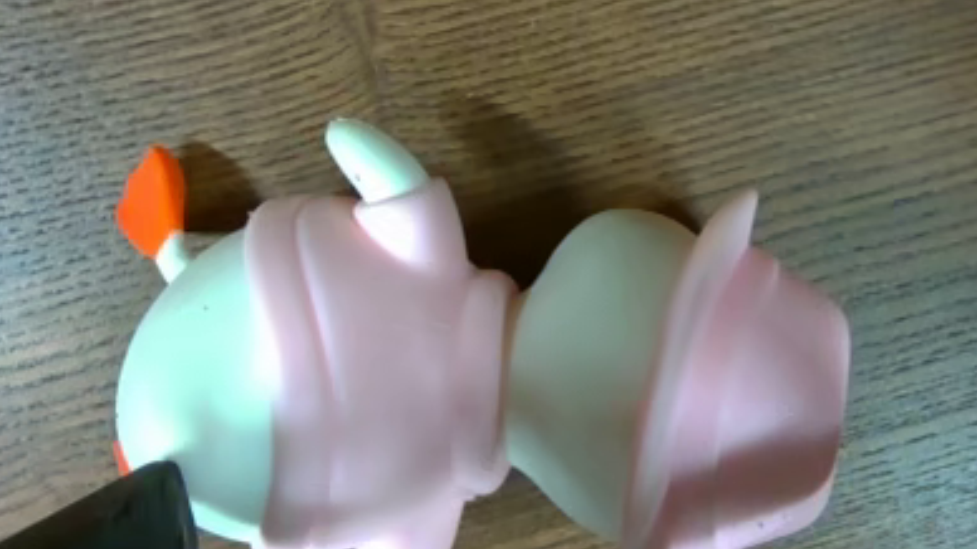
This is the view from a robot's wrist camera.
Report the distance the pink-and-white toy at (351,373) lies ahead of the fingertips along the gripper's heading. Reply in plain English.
The remaining forward travel before the fingers are even with the pink-and-white toy at (351,373) is 1.8 centimetres.
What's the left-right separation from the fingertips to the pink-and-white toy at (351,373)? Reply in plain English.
To line the gripper up with the pink-and-white toy at (351,373), it needs to move 3.4 centimetres left.
